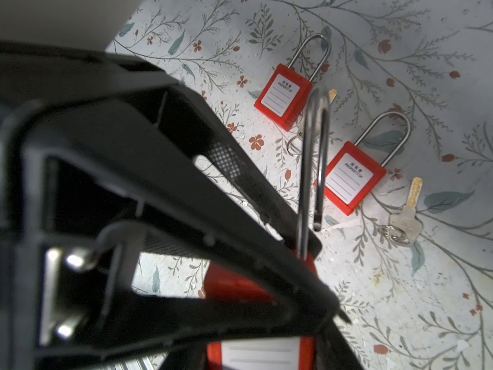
[request] hey, quick one: which side does the key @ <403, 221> need to scoot toward to be centred horizontally in the picture?
[reply] Left
[request] what move in the camera's directions, left/right, up/down and forward/back, gets the red padlock @ <356, 173> to where the key @ <403, 221> is? Roughly is fine.
[reply] Right: 0.04 m; down: 0.04 m; back: 0.00 m
[request] With the gripper fingers opening to 0.018 m, is the red padlock too wide to fit between them? (yes/no)
[reply] Yes
